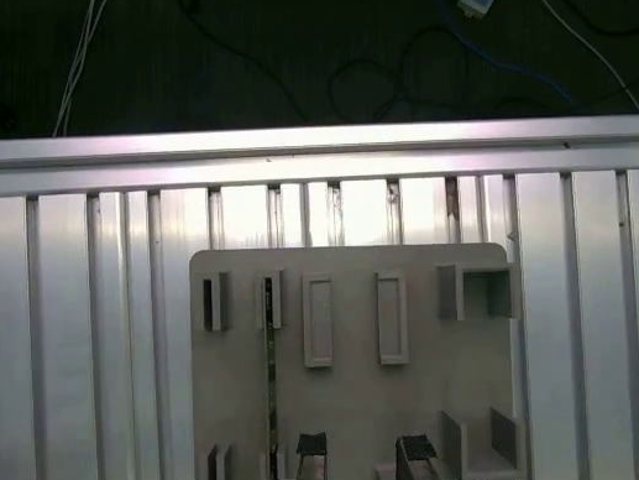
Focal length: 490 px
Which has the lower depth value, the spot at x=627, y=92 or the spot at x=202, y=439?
spot at x=202, y=439
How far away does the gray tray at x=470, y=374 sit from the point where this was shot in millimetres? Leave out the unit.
312
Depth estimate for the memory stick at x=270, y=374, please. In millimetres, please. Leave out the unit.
306
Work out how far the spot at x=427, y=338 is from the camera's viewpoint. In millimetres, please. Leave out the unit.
314
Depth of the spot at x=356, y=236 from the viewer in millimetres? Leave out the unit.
327
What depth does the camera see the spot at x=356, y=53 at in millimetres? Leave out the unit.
1187
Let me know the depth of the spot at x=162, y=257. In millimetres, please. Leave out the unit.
325
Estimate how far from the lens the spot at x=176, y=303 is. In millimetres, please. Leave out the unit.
322
